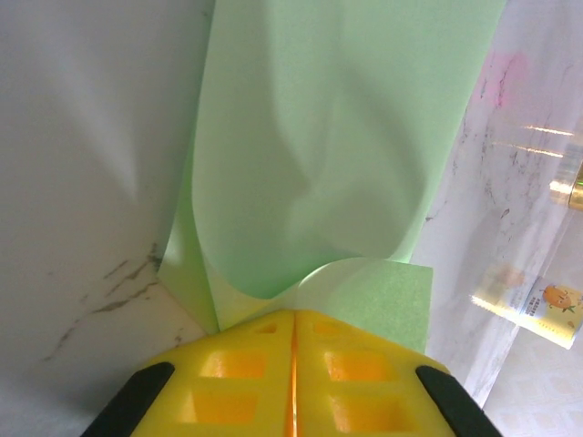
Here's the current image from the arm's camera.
* **measured depth of point (x=183, y=248):** 6 cm.
* **real distance point (x=286, y=47) to point (x=542, y=248):** 46 cm.
* **point (x=259, y=20) z distance from camera:** 6 cm.
* **point (x=542, y=248) depth (from camera):** 41 cm.
